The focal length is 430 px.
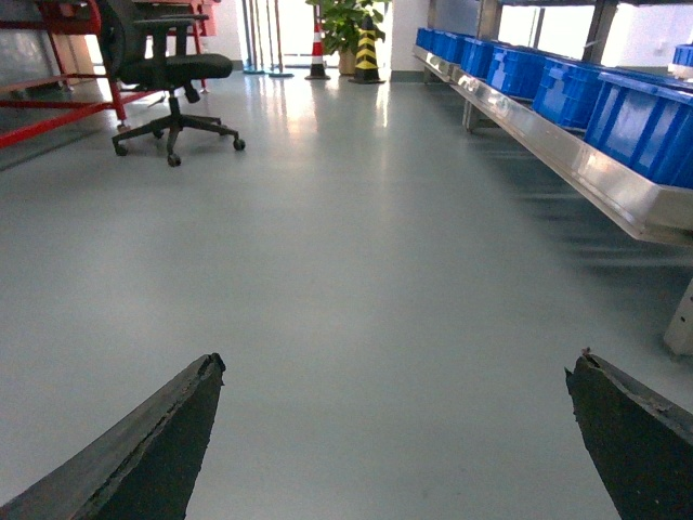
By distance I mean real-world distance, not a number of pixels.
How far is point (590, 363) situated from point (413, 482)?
0.668 metres

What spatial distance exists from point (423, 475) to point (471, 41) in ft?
6.762

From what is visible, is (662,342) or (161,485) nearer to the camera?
(161,485)

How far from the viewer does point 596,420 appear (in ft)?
0.292

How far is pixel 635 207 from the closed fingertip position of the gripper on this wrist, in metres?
0.927

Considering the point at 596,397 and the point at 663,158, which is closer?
the point at 596,397

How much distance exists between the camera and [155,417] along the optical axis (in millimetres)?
78

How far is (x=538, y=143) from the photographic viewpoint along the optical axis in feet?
4.146

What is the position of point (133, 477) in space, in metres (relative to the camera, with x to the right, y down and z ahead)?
(-0.036, 0.034, 0.071)

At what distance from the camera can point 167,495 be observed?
0.262 ft

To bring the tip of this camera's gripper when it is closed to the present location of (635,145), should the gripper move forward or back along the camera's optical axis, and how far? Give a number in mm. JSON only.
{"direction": "forward", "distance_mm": 789}

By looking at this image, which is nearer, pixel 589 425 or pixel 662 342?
pixel 589 425

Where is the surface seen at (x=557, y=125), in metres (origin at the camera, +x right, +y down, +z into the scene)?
(0.570, -0.405, 1.199)

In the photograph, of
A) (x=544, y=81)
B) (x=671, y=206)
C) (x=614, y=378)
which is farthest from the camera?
(x=544, y=81)

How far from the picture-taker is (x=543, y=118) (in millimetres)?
1247

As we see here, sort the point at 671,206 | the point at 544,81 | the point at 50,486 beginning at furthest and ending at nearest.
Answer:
the point at 544,81 → the point at 671,206 → the point at 50,486

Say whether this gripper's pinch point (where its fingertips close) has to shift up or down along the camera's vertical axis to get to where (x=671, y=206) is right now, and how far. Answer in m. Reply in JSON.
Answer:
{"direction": "up", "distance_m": 0.141}

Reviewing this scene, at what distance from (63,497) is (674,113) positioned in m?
1.019

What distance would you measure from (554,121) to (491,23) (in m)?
1.348

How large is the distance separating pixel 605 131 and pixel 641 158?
5.96 inches

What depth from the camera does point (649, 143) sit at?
85.7cm

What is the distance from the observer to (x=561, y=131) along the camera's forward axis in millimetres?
1138

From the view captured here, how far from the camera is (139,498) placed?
0.072 m

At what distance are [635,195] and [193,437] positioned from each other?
0.970 metres

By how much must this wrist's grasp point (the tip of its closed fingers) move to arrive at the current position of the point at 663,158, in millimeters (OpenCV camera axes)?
(582, -235, 715)

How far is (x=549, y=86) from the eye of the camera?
52.43 inches

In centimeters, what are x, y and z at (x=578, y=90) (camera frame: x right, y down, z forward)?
(62.1, -49.4, 117.8)
